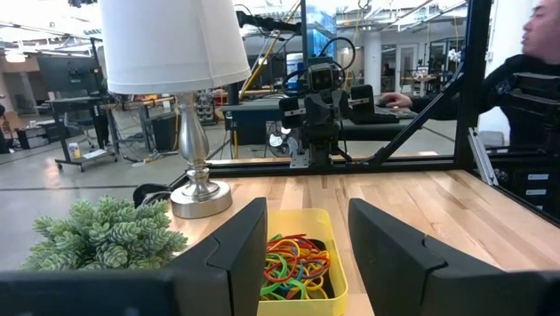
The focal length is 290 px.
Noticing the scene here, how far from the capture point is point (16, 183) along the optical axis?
268.5cm

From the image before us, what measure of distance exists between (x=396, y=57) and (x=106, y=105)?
3.689 metres

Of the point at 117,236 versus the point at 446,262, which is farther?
the point at 117,236

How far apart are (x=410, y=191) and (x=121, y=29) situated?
1.648ft

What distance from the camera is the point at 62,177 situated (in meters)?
2.775

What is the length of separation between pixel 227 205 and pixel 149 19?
304 mm

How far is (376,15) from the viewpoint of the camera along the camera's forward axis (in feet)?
12.263

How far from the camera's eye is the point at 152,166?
286.4cm

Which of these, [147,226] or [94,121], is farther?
[94,121]

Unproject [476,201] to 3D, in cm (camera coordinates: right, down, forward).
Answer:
(29.7, 6.6, 42.7)

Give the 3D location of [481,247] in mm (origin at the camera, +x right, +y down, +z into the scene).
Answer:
(244, 109, 343)

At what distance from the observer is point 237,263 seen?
0.063m

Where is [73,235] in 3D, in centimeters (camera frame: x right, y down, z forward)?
(-17.9, 6.7, 24.7)

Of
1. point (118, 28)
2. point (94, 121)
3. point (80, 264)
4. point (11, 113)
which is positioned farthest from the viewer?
point (11, 113)

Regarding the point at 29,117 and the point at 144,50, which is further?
the point at 29,117

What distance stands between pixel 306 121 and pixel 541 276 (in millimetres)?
549

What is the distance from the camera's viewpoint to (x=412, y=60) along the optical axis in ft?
12.641

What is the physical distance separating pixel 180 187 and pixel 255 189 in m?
0.149

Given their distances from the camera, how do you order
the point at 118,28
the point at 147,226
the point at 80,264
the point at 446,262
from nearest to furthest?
the point at 446,262 < the point at 80,264 < the point at 147,226 < the point at 118,28

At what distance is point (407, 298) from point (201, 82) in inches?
16.60

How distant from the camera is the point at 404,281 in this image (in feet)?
0.217

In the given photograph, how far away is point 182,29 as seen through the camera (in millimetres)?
415

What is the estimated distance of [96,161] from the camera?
3.140m
